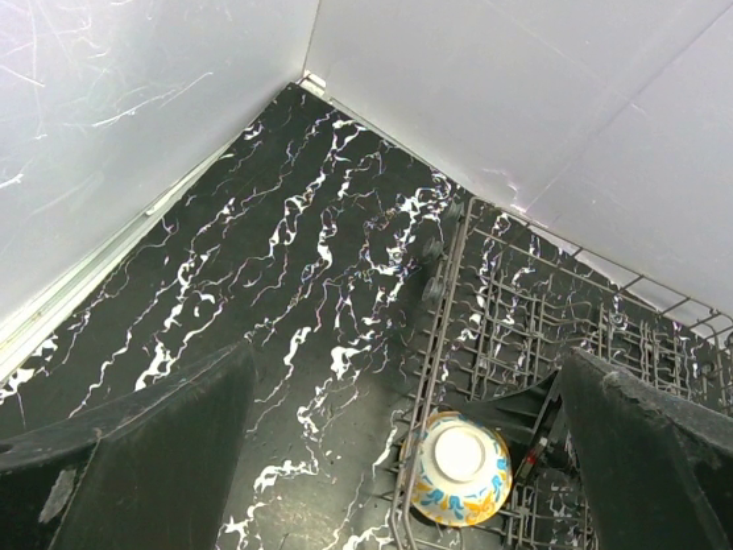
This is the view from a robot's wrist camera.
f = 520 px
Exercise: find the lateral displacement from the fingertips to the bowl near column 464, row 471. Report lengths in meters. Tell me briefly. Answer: About 0.054 metres right.
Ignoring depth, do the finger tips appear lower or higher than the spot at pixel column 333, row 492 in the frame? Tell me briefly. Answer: In the frame, the finger tips appear higher than the spot at pixel column 333, row 492.
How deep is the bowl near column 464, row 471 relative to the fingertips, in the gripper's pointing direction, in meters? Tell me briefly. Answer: Around 0.117 metres to go.
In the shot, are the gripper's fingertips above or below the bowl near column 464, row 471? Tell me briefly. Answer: In the shot, the gripper's fingertips are above the bowl near column 464, row 471.
